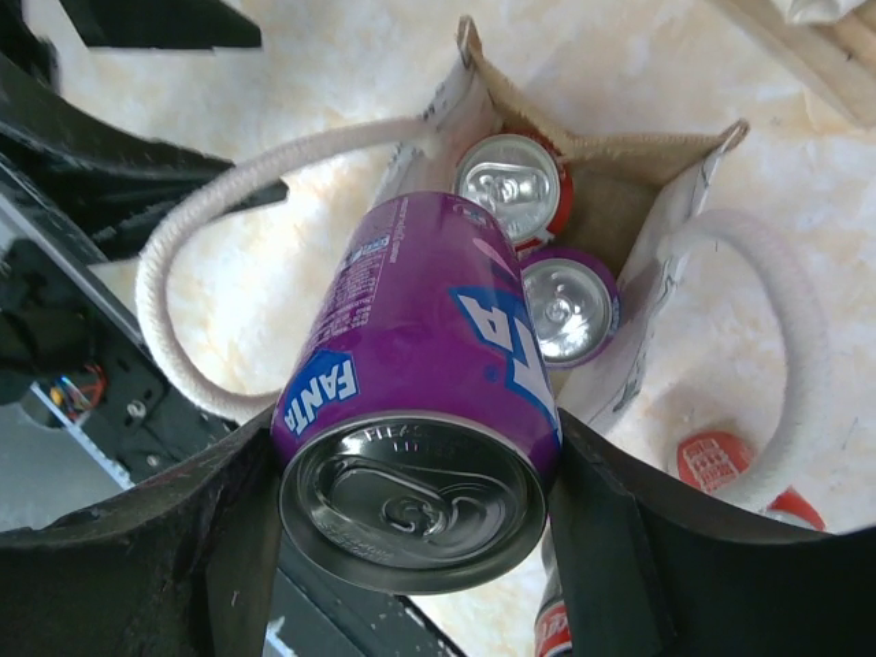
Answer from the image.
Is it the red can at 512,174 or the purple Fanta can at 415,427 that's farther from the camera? The red can
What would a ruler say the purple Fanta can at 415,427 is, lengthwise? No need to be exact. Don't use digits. One hundred eight millimetres
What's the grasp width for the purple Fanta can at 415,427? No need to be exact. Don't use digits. Fifty-six millimetres
